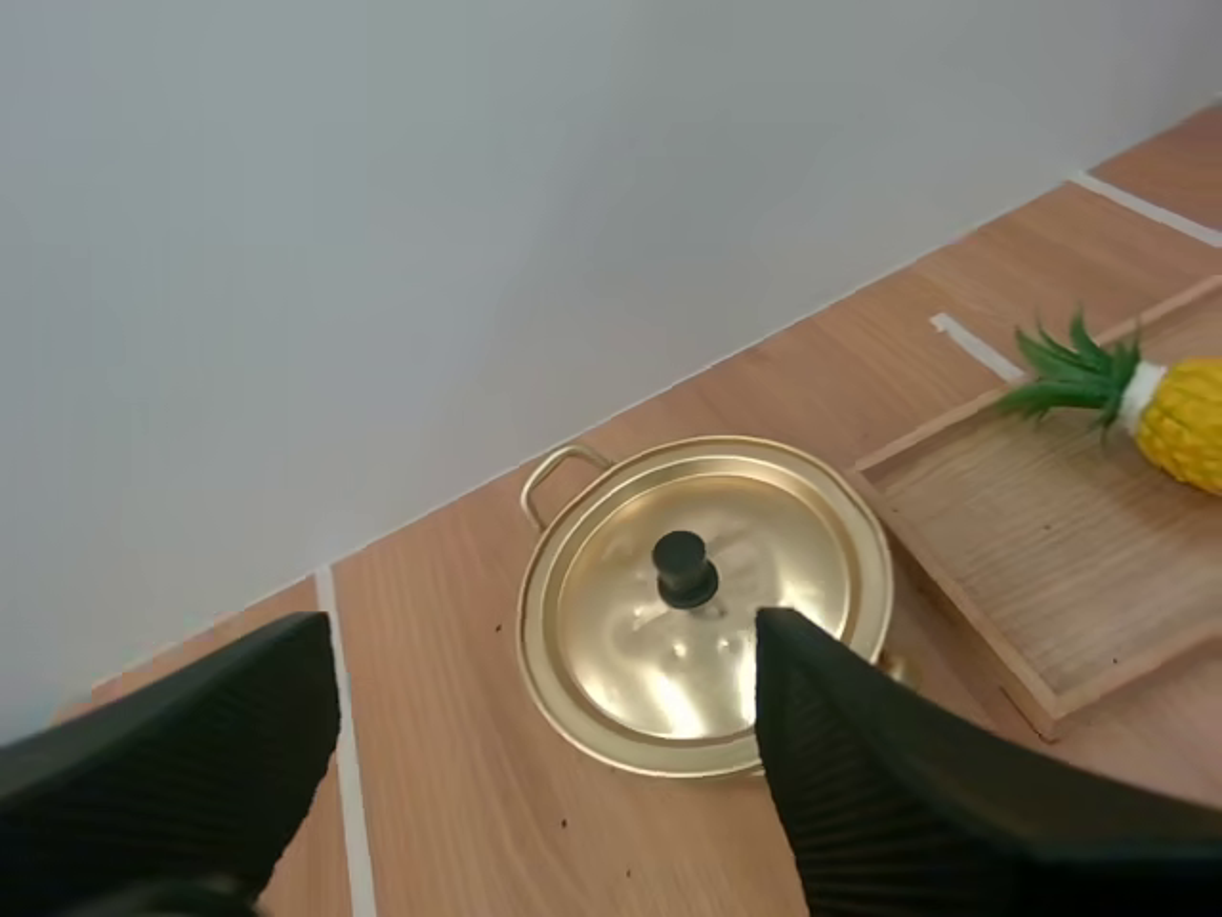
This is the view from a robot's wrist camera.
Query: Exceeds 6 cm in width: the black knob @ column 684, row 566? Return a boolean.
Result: false
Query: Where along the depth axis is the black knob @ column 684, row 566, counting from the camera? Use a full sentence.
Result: The distance between the lens and the black knob @ column 684, row 566 is 12.1 in.
